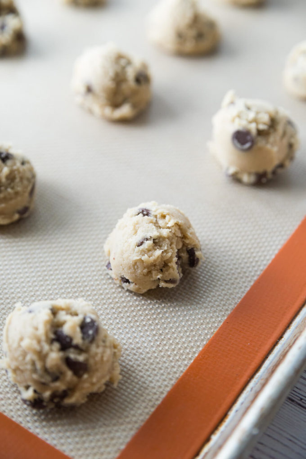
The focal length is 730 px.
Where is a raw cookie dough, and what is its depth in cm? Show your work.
Position in the image: (151, 247)
Opposite edges: (108, 270), (192, 227)
Size in pixels = √((192 − 108)² + (270 − 227)²) = 94 px
Actual size ≈ 3.9 cm
Depth = focal length × actual size ÷ size in pixels = 730 × 3.9 ÷ 94 = 30.3 cm
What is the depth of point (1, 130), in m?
0.368
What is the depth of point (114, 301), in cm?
30.3
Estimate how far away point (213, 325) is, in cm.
29.8
